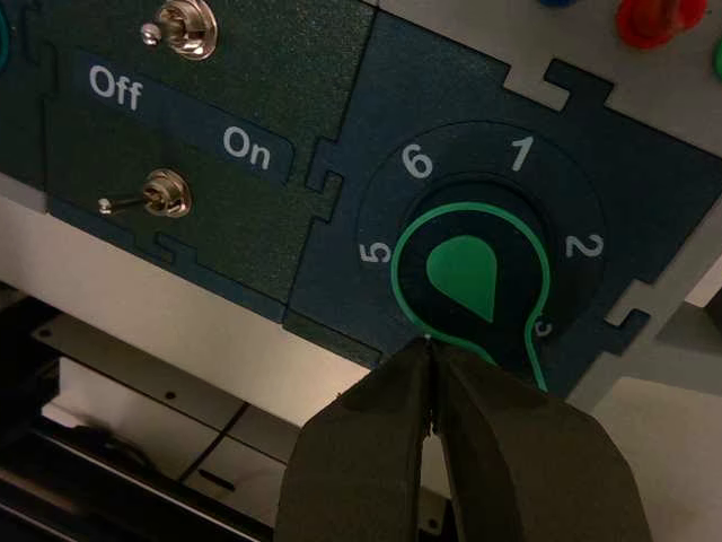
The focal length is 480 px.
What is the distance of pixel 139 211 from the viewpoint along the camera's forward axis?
0.17 m

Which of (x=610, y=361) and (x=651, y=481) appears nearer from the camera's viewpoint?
(x=610, y=361)

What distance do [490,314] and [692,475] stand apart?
0.733 feet

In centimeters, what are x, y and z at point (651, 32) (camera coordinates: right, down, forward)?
(6.4, -5.3, 10.0)

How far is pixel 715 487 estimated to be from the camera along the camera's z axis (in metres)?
0.25

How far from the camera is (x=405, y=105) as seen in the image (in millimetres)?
128

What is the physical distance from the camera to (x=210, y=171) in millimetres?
157

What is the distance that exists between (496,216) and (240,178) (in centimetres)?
8.3

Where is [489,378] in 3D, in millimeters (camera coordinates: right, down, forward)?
(27, 22, 98)

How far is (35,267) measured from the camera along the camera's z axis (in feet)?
1.11

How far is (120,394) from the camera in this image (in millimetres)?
503

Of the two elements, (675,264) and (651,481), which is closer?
(675,264)

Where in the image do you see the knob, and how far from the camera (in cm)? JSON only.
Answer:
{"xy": [472, 283], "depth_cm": 12.3}

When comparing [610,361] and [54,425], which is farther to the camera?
[54,425]

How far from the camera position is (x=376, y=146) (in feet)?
0.45

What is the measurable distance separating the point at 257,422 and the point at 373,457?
461mm

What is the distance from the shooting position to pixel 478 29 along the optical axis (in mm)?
115
